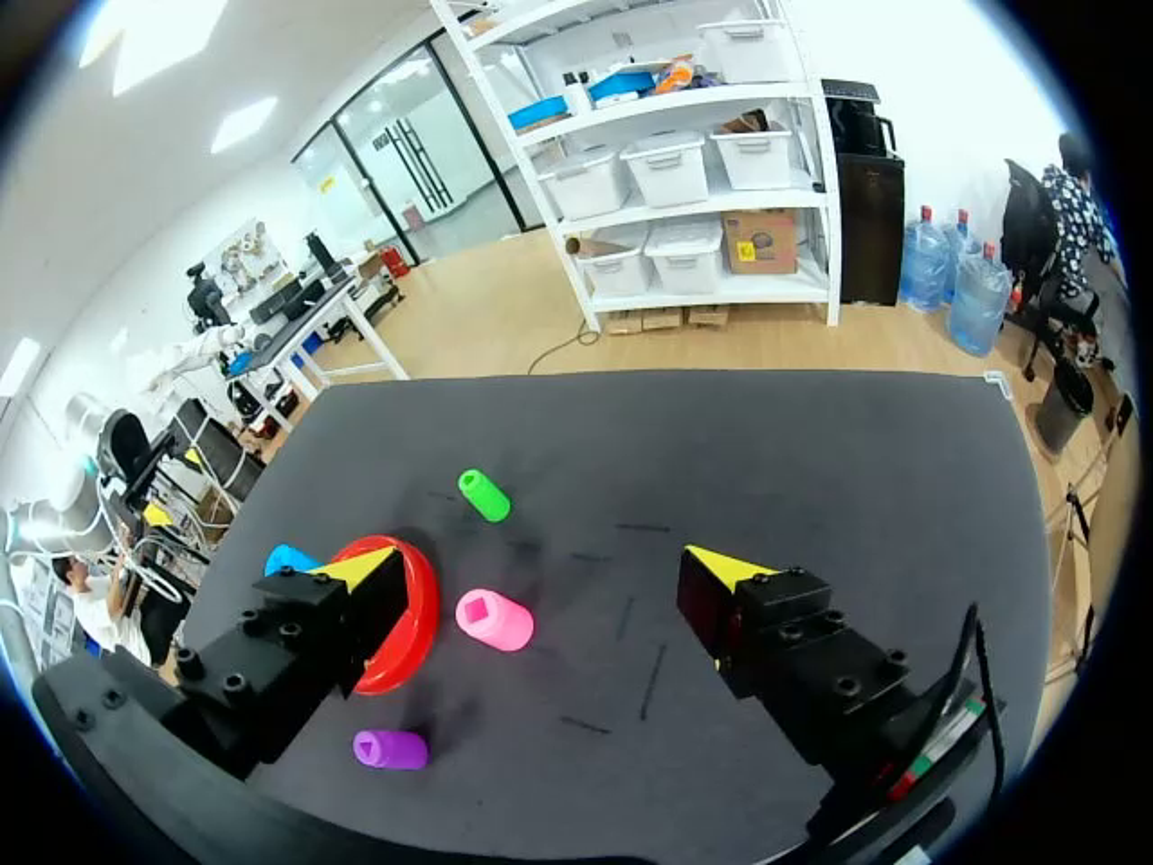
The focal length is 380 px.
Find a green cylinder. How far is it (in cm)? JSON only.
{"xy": [487, 496], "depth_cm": 32.7}
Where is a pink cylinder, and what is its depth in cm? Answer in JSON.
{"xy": [494, 620], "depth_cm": 22.6}
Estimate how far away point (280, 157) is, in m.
2.91
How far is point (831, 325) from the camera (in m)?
1.23
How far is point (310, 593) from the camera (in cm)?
6.6
